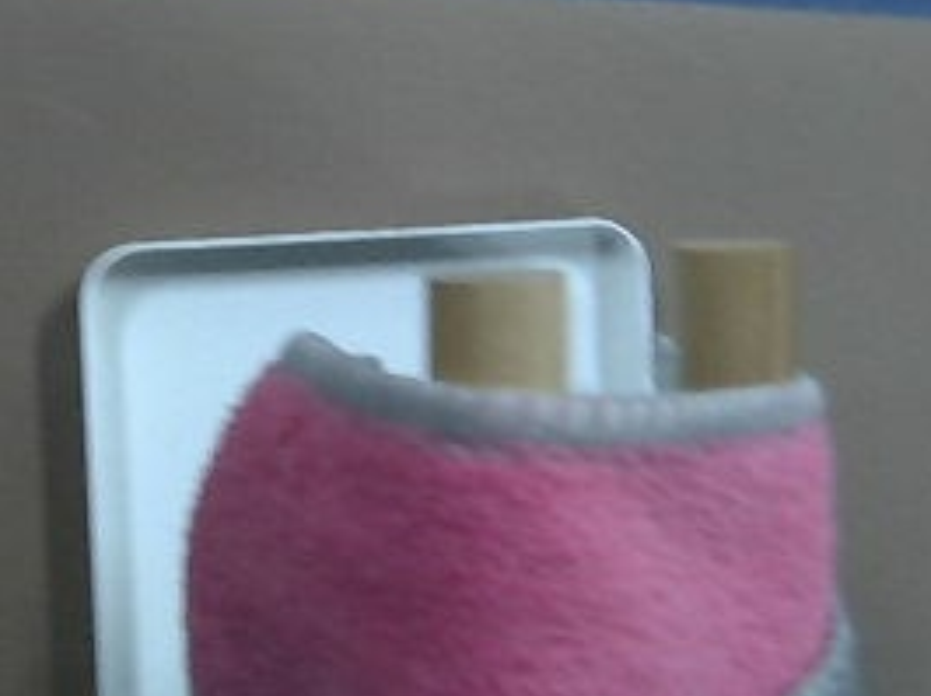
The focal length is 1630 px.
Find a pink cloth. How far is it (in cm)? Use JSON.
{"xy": [477, 648], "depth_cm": 17.6}
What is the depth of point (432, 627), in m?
0.177
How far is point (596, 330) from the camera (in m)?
0.317
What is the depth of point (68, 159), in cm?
29.7
